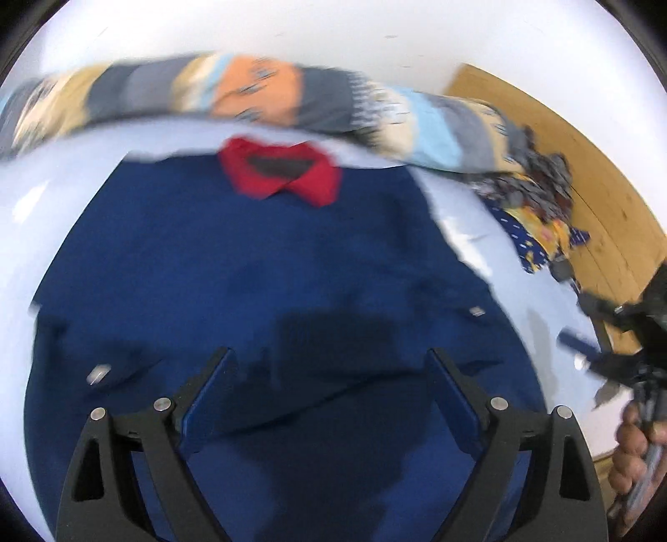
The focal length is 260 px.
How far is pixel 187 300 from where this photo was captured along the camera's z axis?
0.637 ft

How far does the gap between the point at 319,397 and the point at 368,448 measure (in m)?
0.06

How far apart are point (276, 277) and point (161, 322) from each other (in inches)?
4.46

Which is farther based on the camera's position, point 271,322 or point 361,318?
point 361,318

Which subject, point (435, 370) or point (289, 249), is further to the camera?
point (289, 249)

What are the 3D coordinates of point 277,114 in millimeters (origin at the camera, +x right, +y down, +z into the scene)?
(-109, -325, 429)

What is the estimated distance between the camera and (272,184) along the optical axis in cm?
32.5

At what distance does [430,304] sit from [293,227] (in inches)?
7.10

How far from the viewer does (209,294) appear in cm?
20.5

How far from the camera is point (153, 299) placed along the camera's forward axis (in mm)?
180

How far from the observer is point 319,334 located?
22.1 centimetres

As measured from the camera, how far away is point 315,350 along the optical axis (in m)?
0.21

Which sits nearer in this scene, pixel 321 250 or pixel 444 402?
pixel 444 402

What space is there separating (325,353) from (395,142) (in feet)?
1.61

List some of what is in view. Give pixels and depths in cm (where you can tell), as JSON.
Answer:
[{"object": "pale blue bedsheet", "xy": [492, 233], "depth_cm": 52.4}, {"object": "striped patchwork bolster", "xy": [259, 91], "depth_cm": 39.6}, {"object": "white wall", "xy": [333, 29]}, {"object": "red collar", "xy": [317, 185], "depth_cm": 35.0}]

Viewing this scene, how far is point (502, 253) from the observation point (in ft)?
1.59

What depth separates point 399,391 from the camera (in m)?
0.22

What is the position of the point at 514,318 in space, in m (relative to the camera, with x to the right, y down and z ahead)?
(0.321, 0.073, 0.362)
